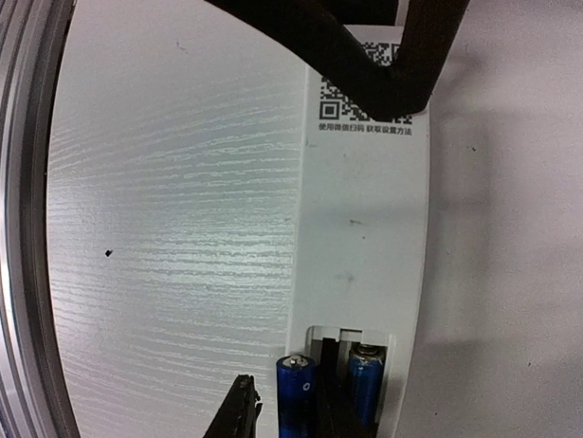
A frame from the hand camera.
**Could you estimate how far the remote control near (360, 232) is from the camera? (Unit: cm)**
8.2

**How far would I have to move to get from the remote control near (360, 232) to the point at (112, 319) in a straight line? (Unit: cm)**
11.4

**Where along the depth axis is the point at (386, 206), counting from the camera? (Unit: cm)**
8.0

**how far between the point at (198, 215) and the point at (386, 206)
(Unit: cm)**
6.7

